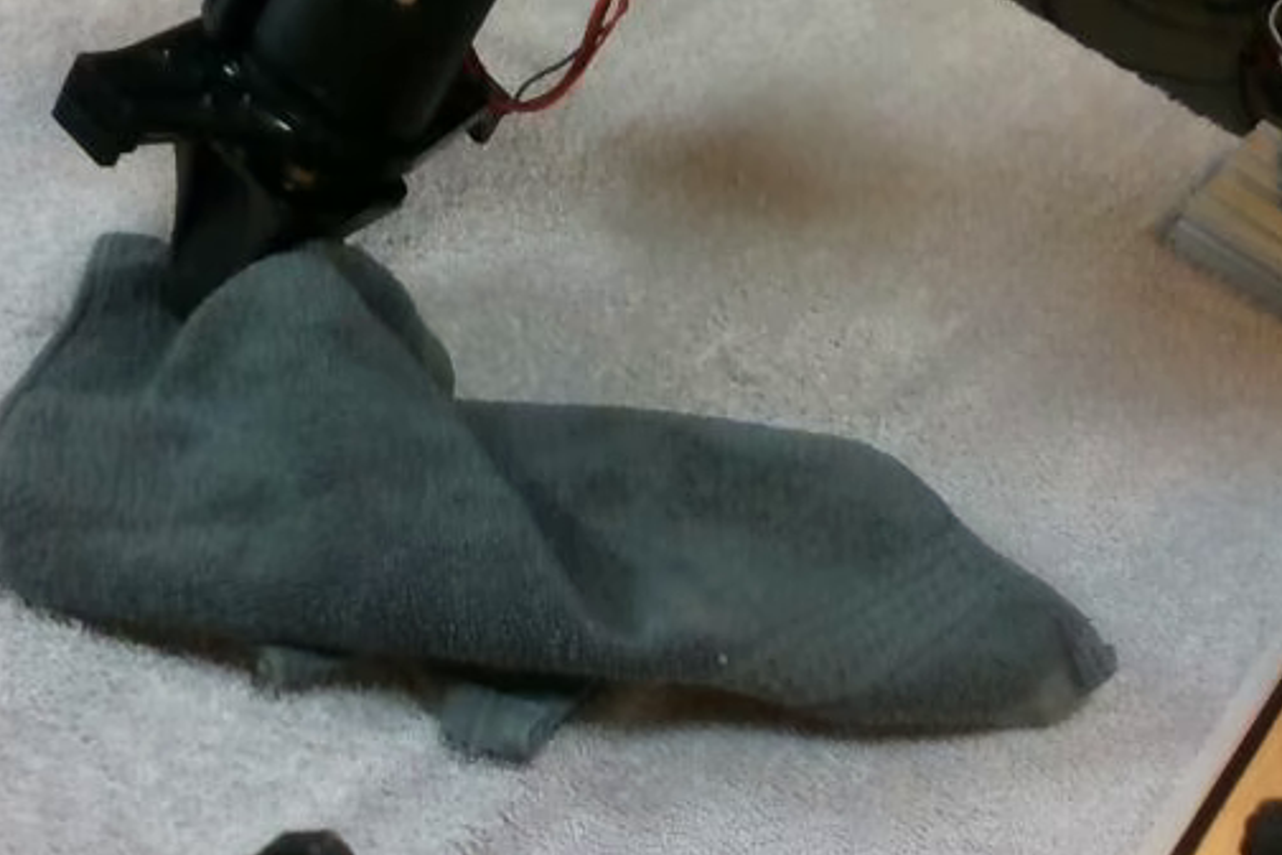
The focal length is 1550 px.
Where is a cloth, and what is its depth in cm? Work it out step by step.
Location: (258, 472)
Opposite edges: (4, 408), (975, 538)
Apparent span = √((975 - 4)² + (538 - 408)²) = 980 px
Real span ≈ 27.6 cm
Distance from the camera = focal length × real span / apparent span = 1550 × 27.6 / 980 = 43.7 cm
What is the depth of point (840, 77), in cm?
63.1
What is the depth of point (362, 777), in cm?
39.2
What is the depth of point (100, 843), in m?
0.367
